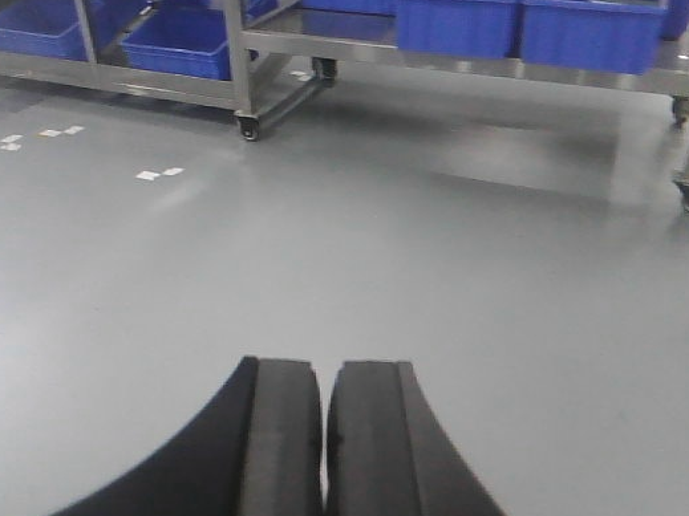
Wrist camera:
1. Pixel x=71, y=259 and pixel x=27, y=183: which is further from the camera?
pixel x=27, y=183
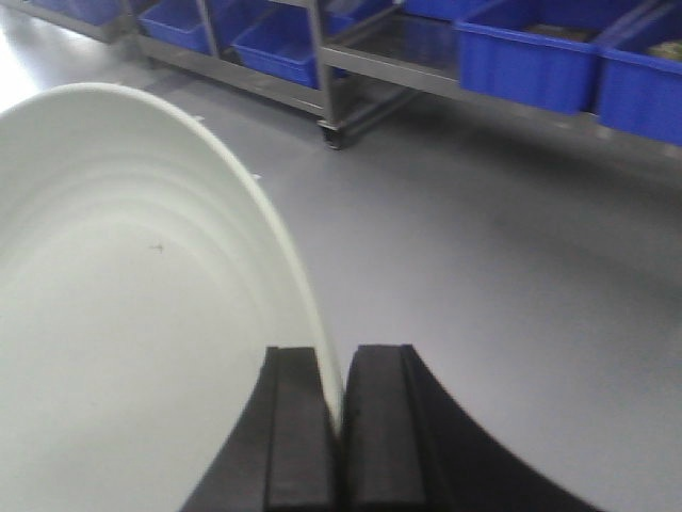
2. Pixel x=465, y=198 and pixel x=264, y=461: which is further from the camera?
pixel x=465, y=198
